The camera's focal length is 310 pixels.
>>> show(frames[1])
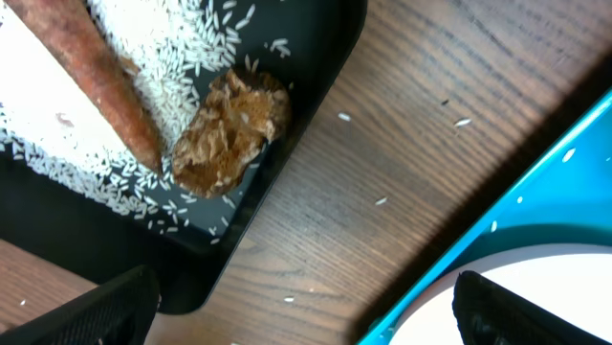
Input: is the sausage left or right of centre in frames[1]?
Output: left
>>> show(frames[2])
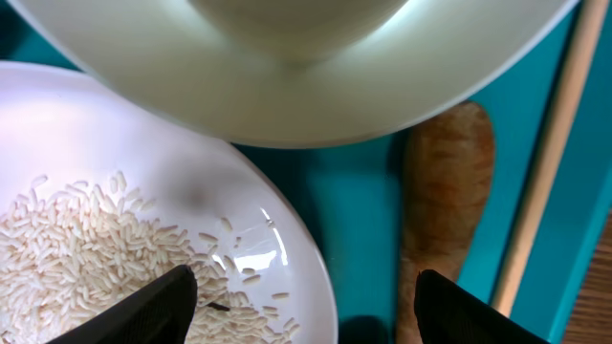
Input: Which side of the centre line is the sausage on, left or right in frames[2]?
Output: right
